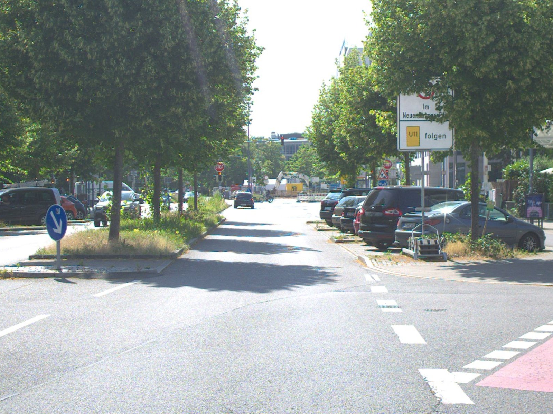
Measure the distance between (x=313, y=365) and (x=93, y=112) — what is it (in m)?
16.1

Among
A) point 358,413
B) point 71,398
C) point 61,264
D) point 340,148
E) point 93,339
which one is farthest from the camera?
point 340,148

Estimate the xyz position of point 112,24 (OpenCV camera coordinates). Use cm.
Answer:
(-341, -377, 2461)

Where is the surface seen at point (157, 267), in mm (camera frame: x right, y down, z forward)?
(-2052, 1032, 20460)

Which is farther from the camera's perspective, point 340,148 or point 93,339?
point 340,148

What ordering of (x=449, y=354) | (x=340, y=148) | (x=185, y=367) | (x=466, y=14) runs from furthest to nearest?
(x=340, y=148) > (x=466, y=14) > (x=449, y=354) > (x=185, y=367)

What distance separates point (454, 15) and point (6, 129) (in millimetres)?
26313

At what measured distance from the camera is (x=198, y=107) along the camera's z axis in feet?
83.1

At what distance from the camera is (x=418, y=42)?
2501cm

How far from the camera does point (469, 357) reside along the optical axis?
10713 mm

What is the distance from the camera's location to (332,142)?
59.6m

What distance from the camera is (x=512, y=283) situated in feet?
66.6

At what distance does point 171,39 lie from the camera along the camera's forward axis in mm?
24305

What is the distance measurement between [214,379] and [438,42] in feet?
55.8

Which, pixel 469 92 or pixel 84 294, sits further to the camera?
pixel 469 92

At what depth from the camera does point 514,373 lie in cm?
978

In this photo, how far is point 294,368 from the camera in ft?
33.0

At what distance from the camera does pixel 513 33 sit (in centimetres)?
2462

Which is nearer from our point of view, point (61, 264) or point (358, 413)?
point (358, 413)

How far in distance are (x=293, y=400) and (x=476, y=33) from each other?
17.5 meters

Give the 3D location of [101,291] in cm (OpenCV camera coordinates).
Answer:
(-252, 120, 1710)

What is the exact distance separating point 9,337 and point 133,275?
776cm

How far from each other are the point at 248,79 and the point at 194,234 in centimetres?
613
